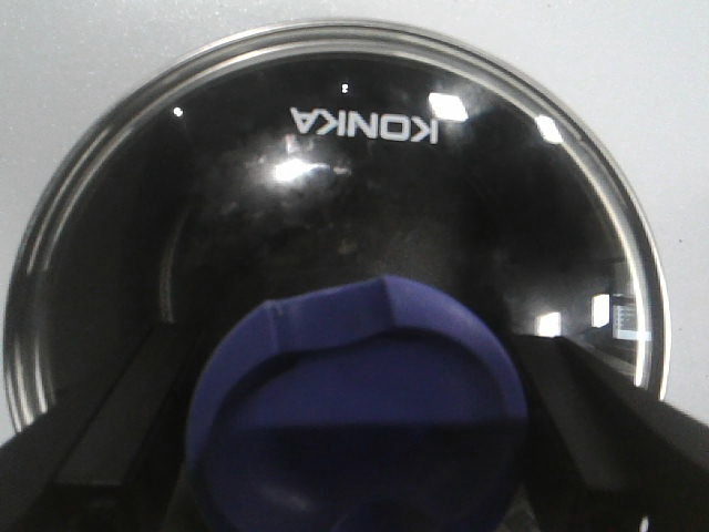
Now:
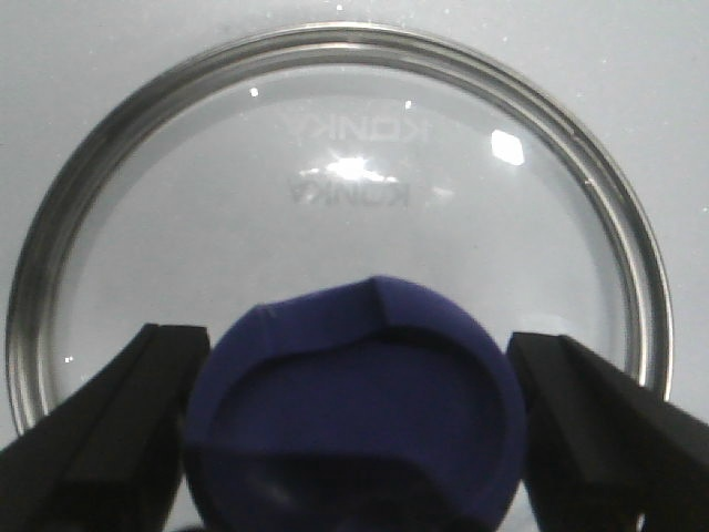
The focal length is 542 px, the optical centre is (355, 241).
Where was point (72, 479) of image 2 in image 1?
on the gripper
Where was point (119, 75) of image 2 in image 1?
out of view
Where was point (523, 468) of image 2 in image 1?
on the gripper
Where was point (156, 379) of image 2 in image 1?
on the gripper
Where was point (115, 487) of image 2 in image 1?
on the gripper
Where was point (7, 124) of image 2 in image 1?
out of view
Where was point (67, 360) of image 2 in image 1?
out of view
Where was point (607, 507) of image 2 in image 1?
on the gripper
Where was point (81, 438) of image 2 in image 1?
on the gripper
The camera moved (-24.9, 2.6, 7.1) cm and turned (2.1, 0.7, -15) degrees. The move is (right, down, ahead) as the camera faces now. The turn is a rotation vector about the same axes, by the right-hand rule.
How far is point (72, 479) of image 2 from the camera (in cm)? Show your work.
In image 1: it moves with the camera, so can't triangulate
Depth by eye ≈ 6.9 cm
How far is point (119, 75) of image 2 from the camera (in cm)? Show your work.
In image 1: out of view, so can't triangulate
Depth by eye ≈ 14.9 cm
